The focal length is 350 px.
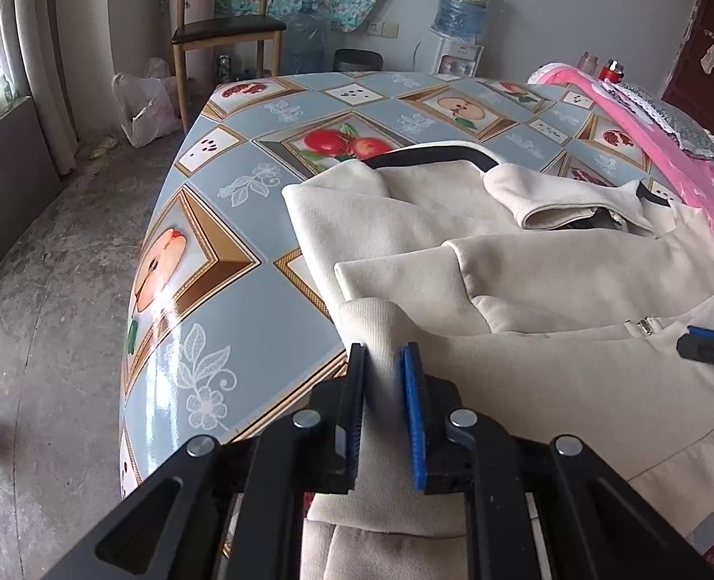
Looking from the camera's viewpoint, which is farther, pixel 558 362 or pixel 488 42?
pixel 488 42

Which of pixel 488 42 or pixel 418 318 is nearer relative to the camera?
pixel 418 318

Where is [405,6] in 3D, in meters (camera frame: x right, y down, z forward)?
(0.230, -1.502, 1.355)

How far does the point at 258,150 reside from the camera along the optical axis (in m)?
0.285

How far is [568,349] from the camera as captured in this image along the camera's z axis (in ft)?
0.505

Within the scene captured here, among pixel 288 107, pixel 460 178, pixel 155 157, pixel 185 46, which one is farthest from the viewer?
pixel 155 157

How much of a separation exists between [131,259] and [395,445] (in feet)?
2.991

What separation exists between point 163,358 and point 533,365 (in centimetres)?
19.4

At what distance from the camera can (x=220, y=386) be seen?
160mm

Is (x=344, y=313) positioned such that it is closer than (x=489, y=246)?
Yes

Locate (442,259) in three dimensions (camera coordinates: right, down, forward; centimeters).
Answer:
(4.8, -1.7, 19.1)

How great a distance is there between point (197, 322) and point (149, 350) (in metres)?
0.038

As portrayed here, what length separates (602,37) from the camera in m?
1.411

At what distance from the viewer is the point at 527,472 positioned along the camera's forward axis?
0.213 ft

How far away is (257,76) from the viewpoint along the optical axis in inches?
54.06

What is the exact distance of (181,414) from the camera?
15.0 centimetres

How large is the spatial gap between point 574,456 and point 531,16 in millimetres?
2319

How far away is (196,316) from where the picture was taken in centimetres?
18.3

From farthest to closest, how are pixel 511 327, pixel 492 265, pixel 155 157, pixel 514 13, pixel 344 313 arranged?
1. pixel 514 13
2. pixel 155 157
3. pixel 492 265
4. pixel 511 327
5. pixel 344 313

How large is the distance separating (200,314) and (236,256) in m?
0.046

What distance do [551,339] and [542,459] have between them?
110mm

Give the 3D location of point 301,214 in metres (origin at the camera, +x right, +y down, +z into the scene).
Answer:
(-0.036, -0.048, 0.216)

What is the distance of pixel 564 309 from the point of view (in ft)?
0.654
